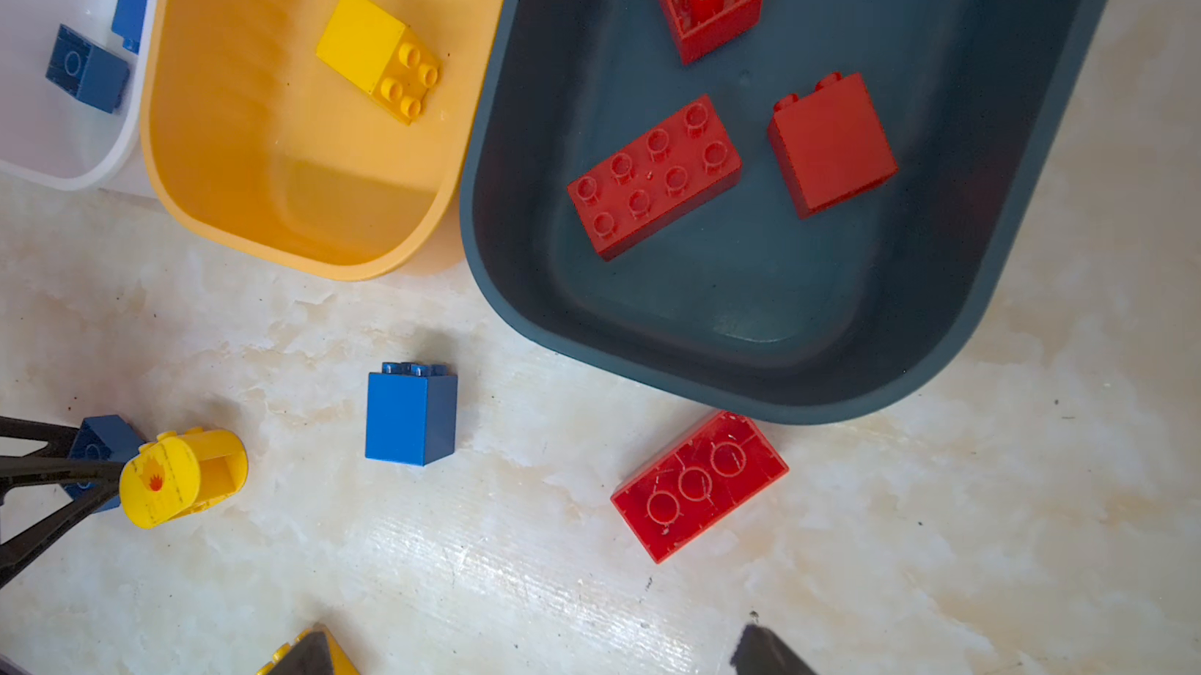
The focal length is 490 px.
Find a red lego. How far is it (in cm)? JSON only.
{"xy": [677, 168], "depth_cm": 19.3}
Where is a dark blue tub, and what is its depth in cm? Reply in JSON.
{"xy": [789, 321], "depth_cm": 20.4}
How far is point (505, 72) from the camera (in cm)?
17.3
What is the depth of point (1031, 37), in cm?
14.2
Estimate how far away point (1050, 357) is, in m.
0.18
